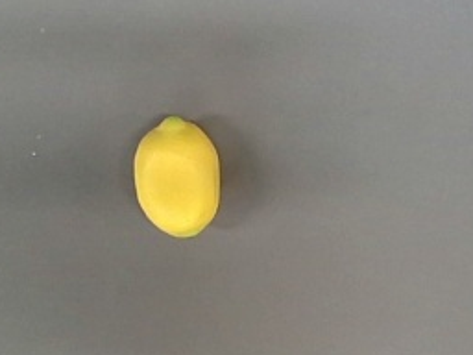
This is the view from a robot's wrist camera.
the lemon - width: 6.4 centimetres.
